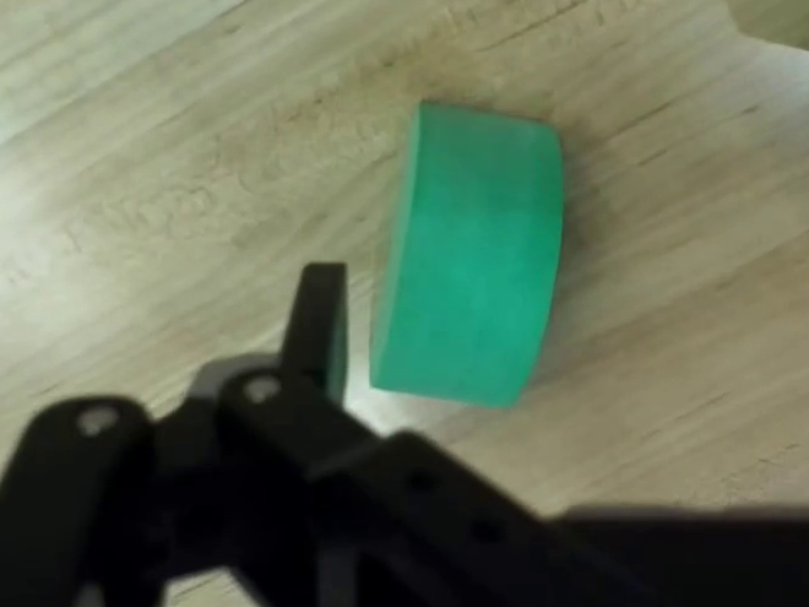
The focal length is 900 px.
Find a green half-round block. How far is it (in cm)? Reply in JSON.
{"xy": [470, 250], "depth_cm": 20.6}
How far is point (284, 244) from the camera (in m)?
0.272
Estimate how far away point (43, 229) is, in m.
0.267
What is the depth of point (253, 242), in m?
0.272
